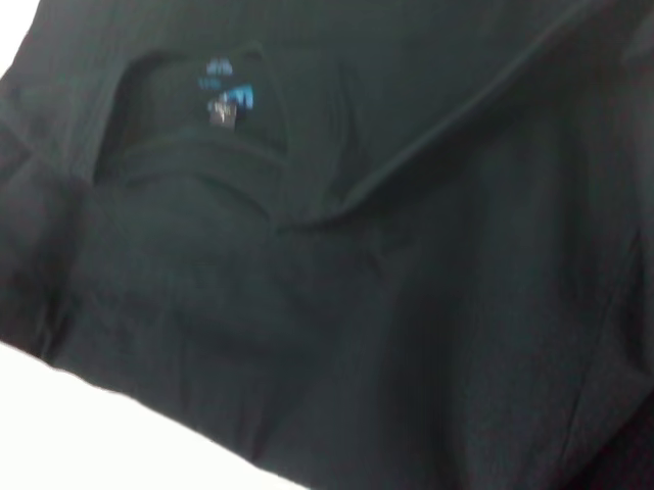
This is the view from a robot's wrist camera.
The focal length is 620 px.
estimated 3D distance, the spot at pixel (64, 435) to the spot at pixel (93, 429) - 2.5cm
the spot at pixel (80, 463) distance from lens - 33.6cm
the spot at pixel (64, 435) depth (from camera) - 34.9cm
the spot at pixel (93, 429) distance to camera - 33.7cm
